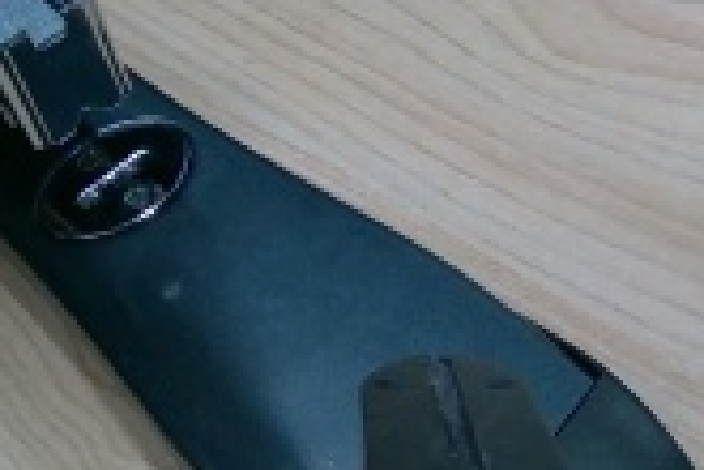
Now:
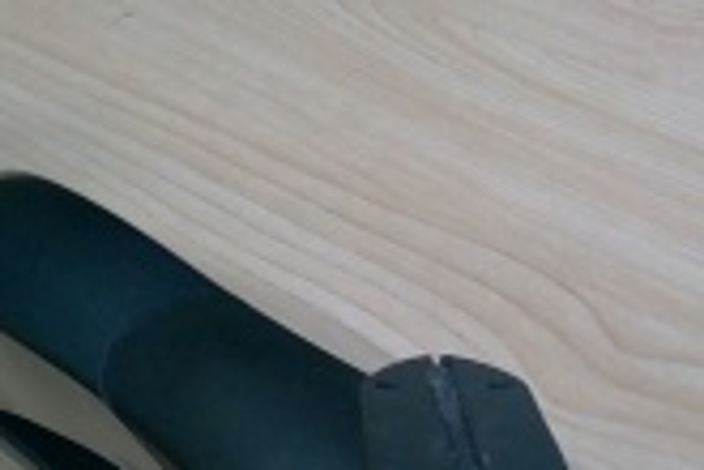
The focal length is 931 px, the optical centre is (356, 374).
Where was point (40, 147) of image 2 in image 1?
out of view
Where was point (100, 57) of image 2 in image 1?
out of view
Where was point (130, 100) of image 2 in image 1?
out of view
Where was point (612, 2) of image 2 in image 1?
out of view
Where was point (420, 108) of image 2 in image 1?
out of view
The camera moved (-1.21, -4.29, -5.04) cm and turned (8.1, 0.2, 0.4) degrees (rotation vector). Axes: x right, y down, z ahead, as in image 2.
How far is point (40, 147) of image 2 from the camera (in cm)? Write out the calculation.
Match in image 1: out of view, so can't triangulate
Depth ≈ 35.3 cm
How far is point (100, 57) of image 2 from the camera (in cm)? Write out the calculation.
Match in image 1: out of view, so can't triangulate
Depth ≈ 39.2 cm
